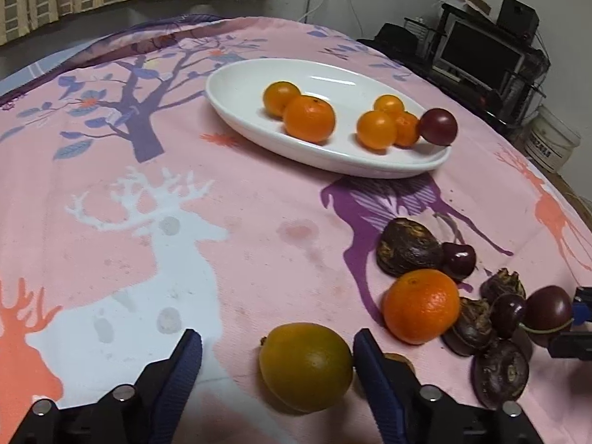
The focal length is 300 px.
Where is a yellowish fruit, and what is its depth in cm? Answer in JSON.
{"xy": [305, 360], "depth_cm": 10.6}
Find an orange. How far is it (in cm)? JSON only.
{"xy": [420, 306], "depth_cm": 13.2}
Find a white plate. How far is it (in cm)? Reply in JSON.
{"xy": [236, 86], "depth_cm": 28.1}
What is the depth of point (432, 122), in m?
0.23
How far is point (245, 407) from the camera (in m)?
0.12
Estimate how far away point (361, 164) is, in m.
0.19
